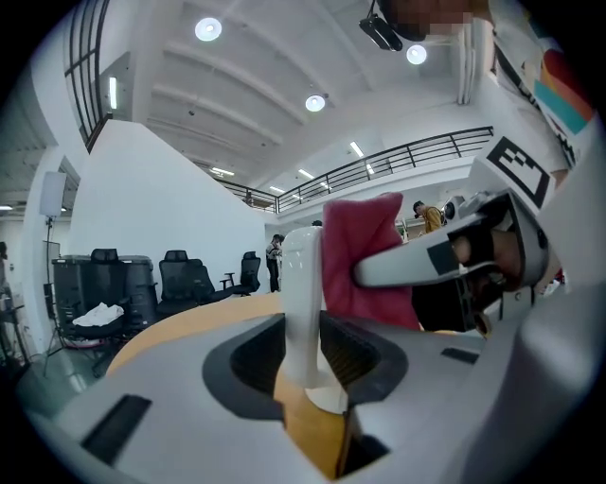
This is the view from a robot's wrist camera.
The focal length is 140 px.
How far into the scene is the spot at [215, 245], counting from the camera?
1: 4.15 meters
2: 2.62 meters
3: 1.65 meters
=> 2
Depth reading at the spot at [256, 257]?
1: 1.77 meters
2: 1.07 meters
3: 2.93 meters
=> 3
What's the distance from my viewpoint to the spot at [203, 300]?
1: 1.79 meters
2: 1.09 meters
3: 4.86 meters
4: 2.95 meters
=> 1
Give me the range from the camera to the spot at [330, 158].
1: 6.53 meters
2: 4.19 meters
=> 1
